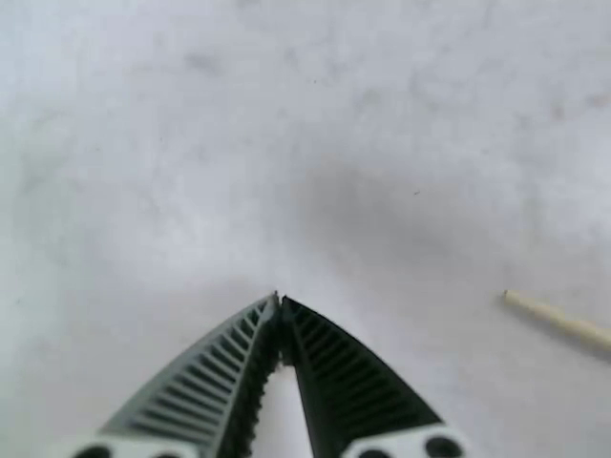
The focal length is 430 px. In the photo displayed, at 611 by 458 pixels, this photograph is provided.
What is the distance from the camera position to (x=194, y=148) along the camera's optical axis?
0.499 feet

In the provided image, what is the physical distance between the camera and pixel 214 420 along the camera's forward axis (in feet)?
0.269

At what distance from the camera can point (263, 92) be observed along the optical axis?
0.503 ft

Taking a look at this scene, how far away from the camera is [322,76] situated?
152 mm

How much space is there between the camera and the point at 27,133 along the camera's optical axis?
0.527 ft

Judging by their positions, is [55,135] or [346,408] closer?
[346,408]

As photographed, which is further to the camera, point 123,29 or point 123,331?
point 123,29

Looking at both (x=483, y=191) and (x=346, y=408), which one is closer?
(x=346, y=408)

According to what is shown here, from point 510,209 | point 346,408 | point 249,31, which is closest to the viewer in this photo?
point 346,408

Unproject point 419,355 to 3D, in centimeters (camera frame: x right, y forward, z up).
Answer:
(3.4, 13.0, -3.8)

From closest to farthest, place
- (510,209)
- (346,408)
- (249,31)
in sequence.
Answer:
(346,408) < (510,209) < (249,31)

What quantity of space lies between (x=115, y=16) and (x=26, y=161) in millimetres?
65

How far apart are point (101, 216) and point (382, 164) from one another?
0.098 metres

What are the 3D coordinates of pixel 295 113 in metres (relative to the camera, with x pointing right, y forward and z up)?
(-0.004, 0.150, 0.041)

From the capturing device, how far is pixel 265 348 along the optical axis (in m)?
0.109

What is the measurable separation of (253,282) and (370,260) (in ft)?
0.127

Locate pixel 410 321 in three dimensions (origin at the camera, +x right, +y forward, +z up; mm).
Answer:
(32, 132, -28)

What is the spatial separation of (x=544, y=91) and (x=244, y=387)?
13.1cm

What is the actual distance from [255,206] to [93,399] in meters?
0.081

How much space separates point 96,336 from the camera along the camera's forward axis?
0.468ft

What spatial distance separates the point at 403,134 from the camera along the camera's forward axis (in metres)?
0.145

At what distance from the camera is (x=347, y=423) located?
8.2 cm

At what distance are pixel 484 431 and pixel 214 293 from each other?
0.091 metres
